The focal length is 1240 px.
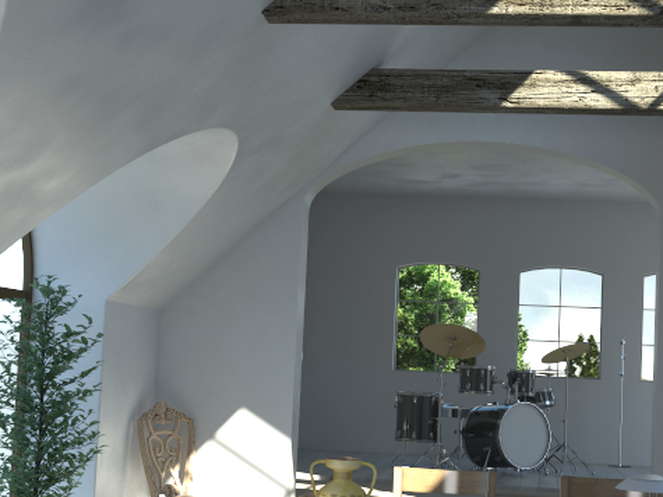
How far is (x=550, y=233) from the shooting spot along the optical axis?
13.9m

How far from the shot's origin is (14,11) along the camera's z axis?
4.43 m

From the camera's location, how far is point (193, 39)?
5639 mm

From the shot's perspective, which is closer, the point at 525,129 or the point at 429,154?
the point at 525,129

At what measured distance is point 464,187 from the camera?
13.4 meters

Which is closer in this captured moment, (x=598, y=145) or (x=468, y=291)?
(x=598, y=145)

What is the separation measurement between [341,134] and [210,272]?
1.47m

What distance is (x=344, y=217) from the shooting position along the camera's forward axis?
1430cm

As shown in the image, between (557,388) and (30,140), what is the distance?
9.39 meters

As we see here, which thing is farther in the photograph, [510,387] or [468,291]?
[468,291]

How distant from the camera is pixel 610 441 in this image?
44.4 feet

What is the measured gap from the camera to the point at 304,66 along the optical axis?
694 centimetres

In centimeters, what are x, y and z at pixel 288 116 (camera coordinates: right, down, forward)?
(-26, -79, 748)

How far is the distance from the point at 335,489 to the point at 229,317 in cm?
150

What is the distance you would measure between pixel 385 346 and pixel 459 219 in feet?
5.50

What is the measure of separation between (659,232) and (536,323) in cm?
529

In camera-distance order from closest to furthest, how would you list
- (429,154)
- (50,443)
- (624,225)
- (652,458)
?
(50,443) → (652,458) → (429,154) → (624,225)

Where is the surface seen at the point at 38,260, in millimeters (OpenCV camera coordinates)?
(-1891, 79, 8110)

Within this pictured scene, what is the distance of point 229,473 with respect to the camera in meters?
8.98

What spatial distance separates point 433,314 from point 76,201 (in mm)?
6869

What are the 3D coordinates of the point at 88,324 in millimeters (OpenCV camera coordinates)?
(-1558, 491, 8039)

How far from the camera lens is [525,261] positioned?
13897mm

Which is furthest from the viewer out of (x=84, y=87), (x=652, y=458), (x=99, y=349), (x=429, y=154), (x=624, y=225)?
(x=624, y=225)
